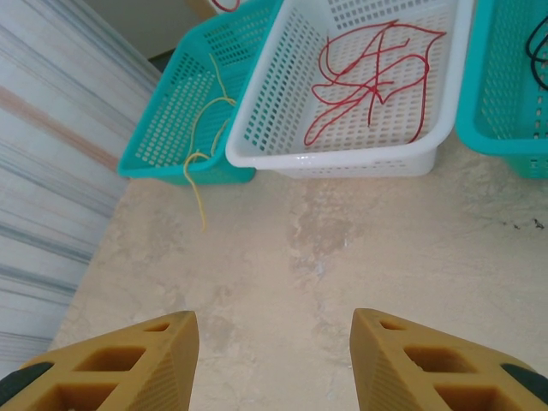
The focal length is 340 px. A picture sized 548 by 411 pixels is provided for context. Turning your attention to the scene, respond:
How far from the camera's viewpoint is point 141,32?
9.933 ft

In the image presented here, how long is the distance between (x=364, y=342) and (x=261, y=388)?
0.342 m

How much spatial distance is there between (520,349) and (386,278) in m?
0.122

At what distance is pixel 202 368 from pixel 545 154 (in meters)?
0.422

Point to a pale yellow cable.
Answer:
[194, 126]

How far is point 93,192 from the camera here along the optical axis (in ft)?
2.552

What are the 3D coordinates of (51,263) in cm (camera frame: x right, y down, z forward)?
(-46.8, 12.7, 71.1)

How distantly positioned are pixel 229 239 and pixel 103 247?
13.97 inches

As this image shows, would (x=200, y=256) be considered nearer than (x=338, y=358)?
No

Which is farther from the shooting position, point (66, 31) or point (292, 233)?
point (66, 31)

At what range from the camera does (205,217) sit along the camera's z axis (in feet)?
1.844

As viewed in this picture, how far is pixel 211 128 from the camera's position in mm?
664

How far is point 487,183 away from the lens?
33.9 centimetres

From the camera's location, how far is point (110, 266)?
2.162 ft

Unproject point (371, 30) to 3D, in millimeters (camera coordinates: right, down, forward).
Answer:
(157, -274, 531)

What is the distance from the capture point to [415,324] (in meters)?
0.082

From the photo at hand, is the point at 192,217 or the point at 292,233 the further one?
the point at 192,217

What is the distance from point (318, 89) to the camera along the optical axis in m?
0.535
